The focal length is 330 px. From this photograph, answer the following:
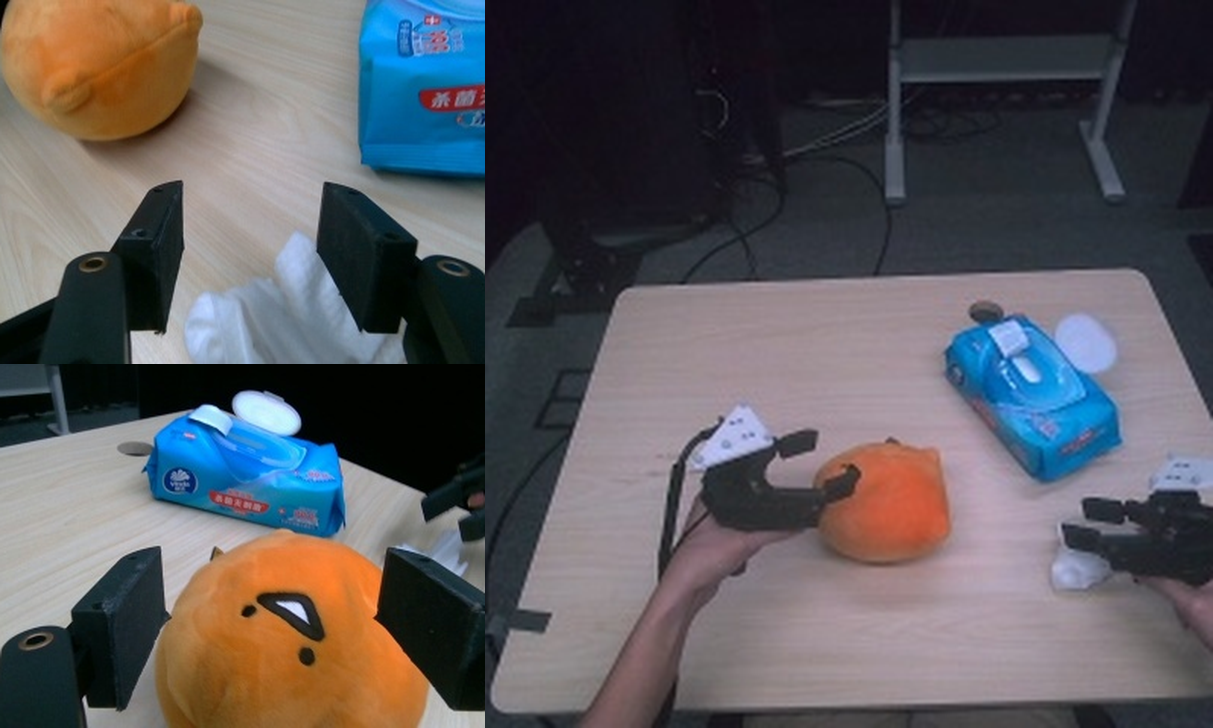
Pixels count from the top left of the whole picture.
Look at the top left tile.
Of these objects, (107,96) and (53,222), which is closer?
(107,96)

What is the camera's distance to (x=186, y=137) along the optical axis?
0.236 metres

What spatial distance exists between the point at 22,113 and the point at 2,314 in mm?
214

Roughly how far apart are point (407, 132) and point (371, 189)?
37 millimetres

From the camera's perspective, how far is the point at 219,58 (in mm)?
293

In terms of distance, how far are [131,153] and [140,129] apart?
25 millimetres

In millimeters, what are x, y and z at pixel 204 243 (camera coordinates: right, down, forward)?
(-21, 34, 180)

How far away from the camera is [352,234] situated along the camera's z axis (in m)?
0.084

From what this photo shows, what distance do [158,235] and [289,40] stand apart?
25.8 centimetres

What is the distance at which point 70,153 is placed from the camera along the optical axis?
0.254 m

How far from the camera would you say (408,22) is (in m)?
0.167

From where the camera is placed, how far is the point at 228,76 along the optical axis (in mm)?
272

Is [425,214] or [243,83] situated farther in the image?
[243,83]

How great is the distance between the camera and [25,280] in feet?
0.617

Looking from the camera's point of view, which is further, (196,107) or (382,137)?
(196,107)

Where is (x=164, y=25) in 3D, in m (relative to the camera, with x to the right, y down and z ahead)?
(-0.046, -0.093, 0.191)

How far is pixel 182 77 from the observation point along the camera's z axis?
22.1cm

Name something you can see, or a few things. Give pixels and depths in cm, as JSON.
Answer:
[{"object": "crumpled white wipe", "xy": [270, 319], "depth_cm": 14.5}, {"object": "pack", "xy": [479, 99], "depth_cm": 13.7}]
